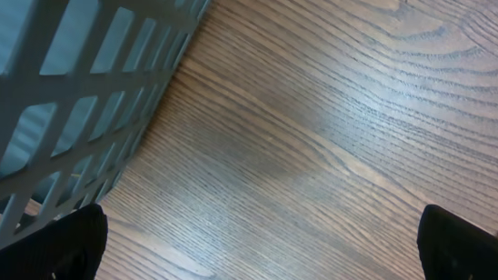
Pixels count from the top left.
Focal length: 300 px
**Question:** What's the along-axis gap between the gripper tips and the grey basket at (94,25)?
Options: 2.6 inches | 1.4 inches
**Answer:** 1.4 inches

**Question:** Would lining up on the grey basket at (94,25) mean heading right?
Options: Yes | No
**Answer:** No

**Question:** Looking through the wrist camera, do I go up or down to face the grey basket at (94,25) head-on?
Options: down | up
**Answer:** up

